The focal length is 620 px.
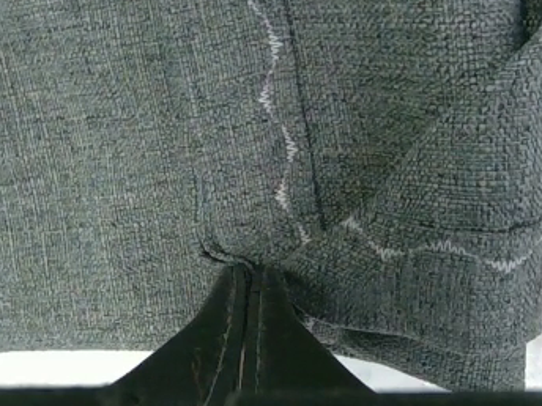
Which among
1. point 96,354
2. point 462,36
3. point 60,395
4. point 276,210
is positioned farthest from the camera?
point 96,354

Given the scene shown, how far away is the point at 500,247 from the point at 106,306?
0.10 metres

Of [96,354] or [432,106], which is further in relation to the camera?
[96,354]

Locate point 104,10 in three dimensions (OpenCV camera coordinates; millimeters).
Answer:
(-36, -42, 133)

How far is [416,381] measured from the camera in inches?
5.93

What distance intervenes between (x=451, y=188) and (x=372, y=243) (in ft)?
0.07

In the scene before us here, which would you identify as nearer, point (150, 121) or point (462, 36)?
point (462, 36)

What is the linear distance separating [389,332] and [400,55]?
5.7 centimetres

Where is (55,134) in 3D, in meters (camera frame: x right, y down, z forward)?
(-0.051, -0.016, 0.146)

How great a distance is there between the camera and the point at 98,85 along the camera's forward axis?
140 millimetres

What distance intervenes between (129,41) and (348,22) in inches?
1.90

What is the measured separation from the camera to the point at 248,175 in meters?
0.14

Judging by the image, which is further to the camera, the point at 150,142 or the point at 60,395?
the point at 150,142

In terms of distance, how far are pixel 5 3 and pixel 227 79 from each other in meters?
0.05

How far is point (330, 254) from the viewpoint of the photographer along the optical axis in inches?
5.23

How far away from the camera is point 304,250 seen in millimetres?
135

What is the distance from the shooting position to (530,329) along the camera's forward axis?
0.412 feet

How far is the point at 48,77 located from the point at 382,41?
0.249ft

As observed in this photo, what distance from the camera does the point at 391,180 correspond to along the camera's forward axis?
0.12 metres

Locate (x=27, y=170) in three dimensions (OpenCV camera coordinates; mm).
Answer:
(-59, -8, 150)

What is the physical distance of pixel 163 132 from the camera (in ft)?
0.46

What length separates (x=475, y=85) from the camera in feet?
0.38

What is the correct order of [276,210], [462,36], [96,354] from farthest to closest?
[96,354], [276,210], [462,36]
